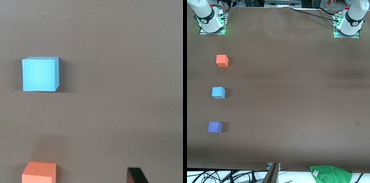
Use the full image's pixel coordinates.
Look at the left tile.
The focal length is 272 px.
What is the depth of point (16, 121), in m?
0.581
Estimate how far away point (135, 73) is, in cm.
54.2
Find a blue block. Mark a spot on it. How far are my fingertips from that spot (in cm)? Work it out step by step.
Where the fingertips would meet: at (49, 173), depth ≈ 16.4 cm
Blue block: at (41, 75), depth ≈ 50.1 cm
Forward = object depth - fingertip depth = 50.1 - 16.4 = 33.7 cm
Right of the fingertips ≈ -3.7 cm
Down from the fingertips ≈ -5.9 cm
Straight-line distance = √(forward² + right² + down²) = √(33.7² + (-3.7)² + (-5.9)²) = 34.4 cm
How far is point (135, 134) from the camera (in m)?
0.561
